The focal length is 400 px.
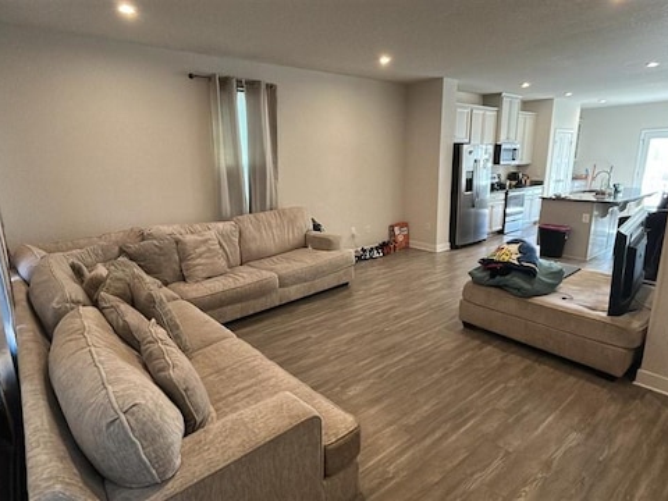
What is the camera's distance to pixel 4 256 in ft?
7.96

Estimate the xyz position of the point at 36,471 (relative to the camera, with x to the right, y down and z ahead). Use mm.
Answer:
(-741, 550, 981)

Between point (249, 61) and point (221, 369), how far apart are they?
3643 mm

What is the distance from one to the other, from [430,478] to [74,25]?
13.3 ft

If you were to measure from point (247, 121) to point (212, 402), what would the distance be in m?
3.43

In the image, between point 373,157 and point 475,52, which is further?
point 373,157

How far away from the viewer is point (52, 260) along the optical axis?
7.63ft

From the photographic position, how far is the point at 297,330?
3569mm

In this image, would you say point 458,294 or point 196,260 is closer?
point 196,260

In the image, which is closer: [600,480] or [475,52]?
[600,480]

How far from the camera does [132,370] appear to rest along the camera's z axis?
1.28 meters

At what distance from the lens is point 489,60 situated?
4.52m

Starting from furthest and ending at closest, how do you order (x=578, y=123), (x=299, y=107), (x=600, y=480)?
1. (x=578, y=123)
2. (x=299, y=107)
3. (x=600, y=480)

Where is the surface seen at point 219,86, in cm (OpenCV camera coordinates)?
(-122, -173, 419)

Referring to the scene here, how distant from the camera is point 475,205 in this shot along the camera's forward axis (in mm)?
6614

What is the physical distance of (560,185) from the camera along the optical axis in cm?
904

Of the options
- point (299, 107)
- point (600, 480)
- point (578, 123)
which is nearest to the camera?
point (600, 480)

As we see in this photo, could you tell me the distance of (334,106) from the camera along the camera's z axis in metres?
5.40

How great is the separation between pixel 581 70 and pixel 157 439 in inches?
240

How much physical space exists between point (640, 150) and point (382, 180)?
6.99 metres

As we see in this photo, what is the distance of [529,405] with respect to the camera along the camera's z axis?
250cm

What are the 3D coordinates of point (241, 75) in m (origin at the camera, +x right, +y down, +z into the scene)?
(-1.04, -1.95, 4.43)

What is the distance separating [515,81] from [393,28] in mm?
3416
